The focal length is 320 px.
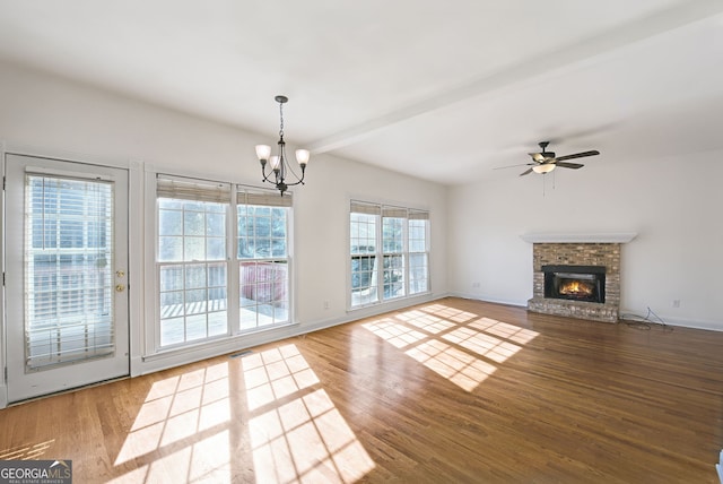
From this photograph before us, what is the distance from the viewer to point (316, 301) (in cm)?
517

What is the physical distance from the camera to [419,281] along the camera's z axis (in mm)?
7402

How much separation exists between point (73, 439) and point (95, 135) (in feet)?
8.79

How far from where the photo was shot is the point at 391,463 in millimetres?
2086

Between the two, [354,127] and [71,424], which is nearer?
[71,424]

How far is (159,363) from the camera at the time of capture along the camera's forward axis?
357cm

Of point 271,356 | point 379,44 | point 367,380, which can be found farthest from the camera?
point 271,356

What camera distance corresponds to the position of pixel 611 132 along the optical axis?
4285 mm

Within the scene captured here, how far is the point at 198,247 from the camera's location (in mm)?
3920

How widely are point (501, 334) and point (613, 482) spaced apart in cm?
306

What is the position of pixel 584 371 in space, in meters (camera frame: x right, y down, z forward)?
(2.43, 1.41, 3.52)

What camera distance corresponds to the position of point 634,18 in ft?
7.11

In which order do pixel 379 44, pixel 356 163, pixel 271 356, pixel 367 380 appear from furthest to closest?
pixel 356 163 → pixel 271 356 → pixel 367 380 → pixel 379 44

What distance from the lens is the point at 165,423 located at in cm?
253

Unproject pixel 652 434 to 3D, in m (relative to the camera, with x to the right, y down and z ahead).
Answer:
(2.13, 1.41, 2.36)

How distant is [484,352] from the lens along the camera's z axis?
13.5ft

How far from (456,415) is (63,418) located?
10.4 ft

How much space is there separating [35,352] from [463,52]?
14.8 feet

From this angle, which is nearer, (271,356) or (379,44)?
(379,44)

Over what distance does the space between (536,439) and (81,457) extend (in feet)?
10.2

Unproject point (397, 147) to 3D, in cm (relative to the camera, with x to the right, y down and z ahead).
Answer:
(55, -145, 495)

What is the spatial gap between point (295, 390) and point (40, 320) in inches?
93.9

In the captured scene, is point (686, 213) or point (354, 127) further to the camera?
point (686, 213)
